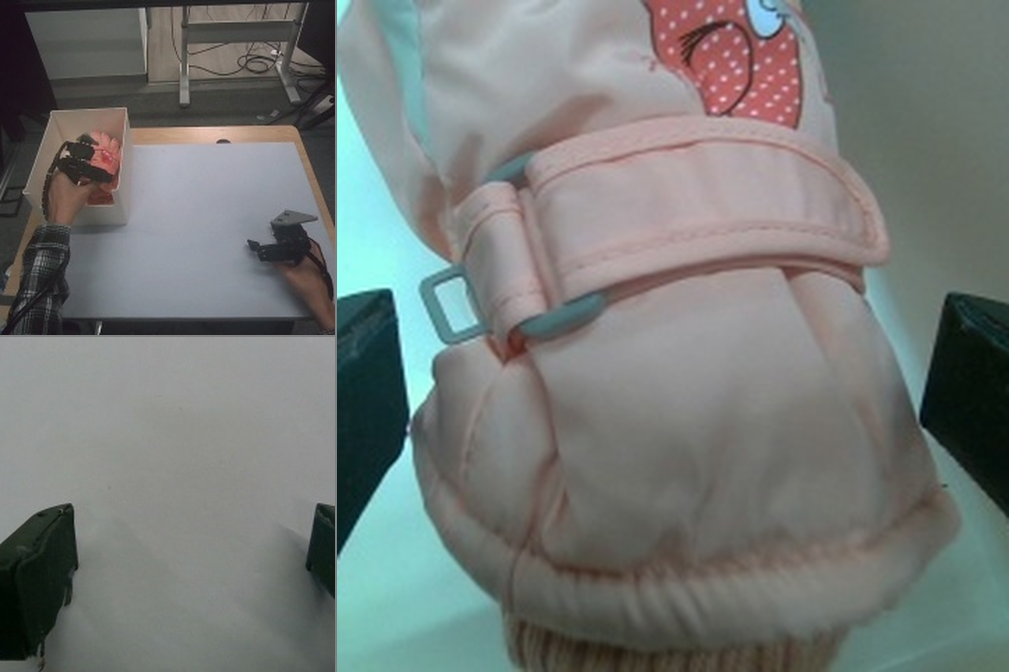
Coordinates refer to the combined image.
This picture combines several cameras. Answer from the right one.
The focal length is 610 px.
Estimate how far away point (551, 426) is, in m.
0.081
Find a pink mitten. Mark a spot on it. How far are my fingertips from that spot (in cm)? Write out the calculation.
Where the fingertips would meet: pixel (679, 347), depth ≈ 11.2 cm
Pink mitten: pixel (663, 379), depth ≈ 7.7 cm
Ahead = object depth − fingertip depth = 7.7 − 11.2 = -3.5 cm
Right of the fingertips ≈ -0.5 cm
Down from the fingertips ≈ 0.3 cm
Total distance = √(ahead² + right² + down²) = √((-3.5)² + (-0.5)² + 0.3²) = 3.5 cm
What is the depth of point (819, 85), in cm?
10.5
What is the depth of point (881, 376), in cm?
8.2
